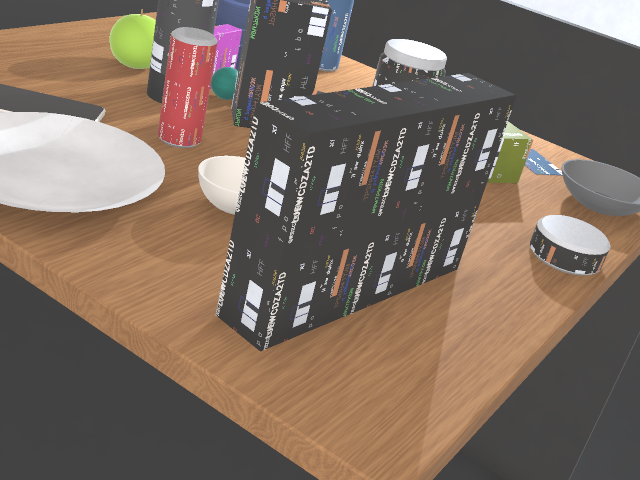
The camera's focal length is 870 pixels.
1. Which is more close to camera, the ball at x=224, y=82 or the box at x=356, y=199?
The box.
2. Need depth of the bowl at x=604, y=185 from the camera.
120.3 cm.
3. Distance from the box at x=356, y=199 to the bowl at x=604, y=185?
61.3 cm.
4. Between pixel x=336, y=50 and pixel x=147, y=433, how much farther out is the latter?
27.8 cm.
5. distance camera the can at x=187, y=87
99.6 cm.
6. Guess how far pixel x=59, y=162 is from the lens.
92.8 cm.
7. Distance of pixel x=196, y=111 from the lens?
101.6 cm.
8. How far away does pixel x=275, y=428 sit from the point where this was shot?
65.5 cm.
